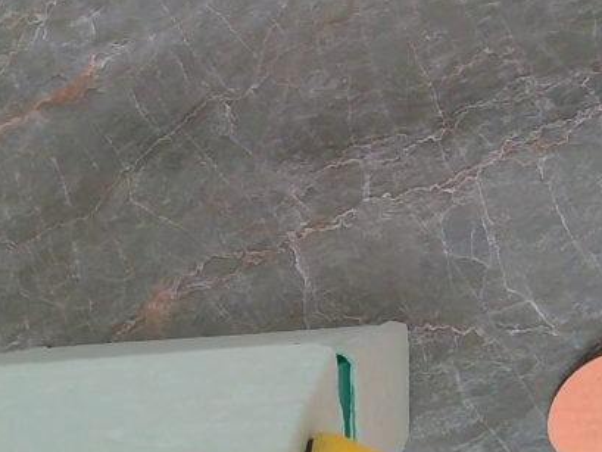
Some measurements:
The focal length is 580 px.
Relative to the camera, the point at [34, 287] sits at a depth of 25 cm.
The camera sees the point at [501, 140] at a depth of 20 cm.
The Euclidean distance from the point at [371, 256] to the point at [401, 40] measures 8 cm.
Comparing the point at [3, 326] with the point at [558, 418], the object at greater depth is the point at [3, 326].
